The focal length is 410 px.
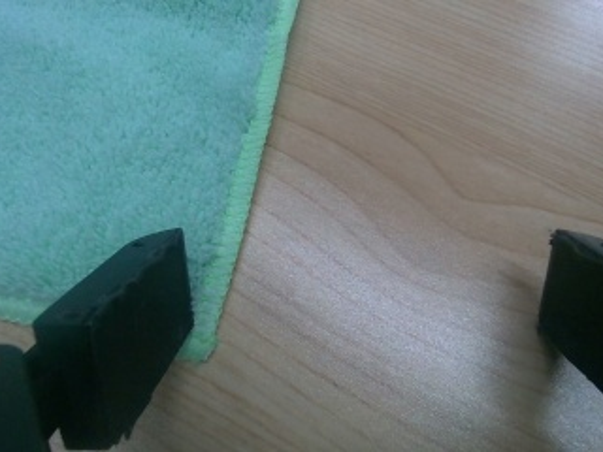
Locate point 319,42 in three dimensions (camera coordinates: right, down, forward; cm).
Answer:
(0.6, -6.3, 13.9)

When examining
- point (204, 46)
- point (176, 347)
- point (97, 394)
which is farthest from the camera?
point (204, 46)

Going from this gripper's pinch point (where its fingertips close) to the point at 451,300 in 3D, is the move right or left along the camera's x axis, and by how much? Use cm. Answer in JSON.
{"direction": "right", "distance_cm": 2.1}

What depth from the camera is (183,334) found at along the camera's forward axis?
0.091 metres

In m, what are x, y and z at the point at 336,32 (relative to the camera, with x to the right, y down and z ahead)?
(0.012, -0.067, 0.141)

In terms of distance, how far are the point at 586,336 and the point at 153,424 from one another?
0.299ft

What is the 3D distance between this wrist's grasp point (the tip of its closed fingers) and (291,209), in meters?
0.022

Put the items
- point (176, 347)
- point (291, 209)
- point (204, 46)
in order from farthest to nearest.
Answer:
point (204, 46), point (291, 209), point (176, 347)

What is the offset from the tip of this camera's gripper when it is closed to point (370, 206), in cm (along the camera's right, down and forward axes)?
(0.3, -1.2, 0.0)

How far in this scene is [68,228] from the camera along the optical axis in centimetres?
9.9

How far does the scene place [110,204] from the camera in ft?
0.332

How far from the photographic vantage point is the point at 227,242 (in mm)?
109

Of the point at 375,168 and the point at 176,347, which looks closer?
the point at 176,347

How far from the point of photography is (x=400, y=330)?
0.098m

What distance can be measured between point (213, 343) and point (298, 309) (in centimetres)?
2.2

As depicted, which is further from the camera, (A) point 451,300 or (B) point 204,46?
(B) point 204,46

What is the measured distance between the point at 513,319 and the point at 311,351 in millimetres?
50

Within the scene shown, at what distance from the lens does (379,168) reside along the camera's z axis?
0.117 metres

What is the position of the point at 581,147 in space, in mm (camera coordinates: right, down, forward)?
(83, -23, 115)

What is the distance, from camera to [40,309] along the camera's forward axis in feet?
0.309

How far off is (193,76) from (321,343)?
0.294 ft

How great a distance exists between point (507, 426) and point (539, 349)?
0.065ft

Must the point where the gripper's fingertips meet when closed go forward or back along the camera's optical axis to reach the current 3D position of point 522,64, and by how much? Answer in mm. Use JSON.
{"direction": "forward", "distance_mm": 18}

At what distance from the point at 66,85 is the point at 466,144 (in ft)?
0.378

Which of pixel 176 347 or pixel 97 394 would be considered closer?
pixel 97 394

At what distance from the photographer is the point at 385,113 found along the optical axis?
4.91 inches

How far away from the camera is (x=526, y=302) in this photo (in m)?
0.098
